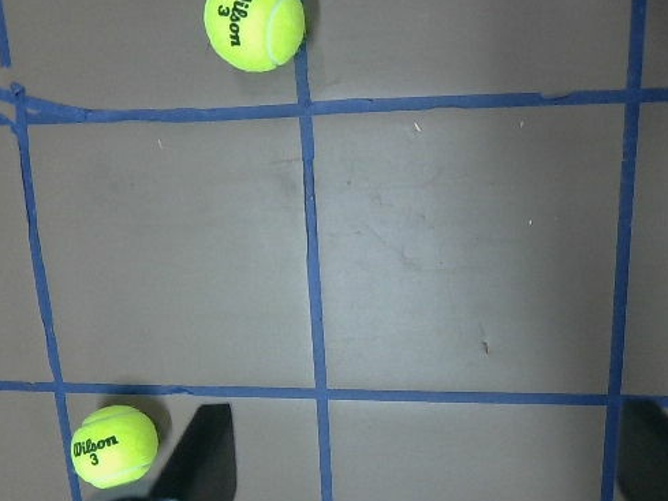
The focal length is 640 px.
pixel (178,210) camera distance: 52 centimetres
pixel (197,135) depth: 50 centimetres
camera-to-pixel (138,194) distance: 53 centimetres
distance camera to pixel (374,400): 53 centimetres
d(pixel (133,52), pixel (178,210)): 12 centimetres
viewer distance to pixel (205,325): 54 centimetres
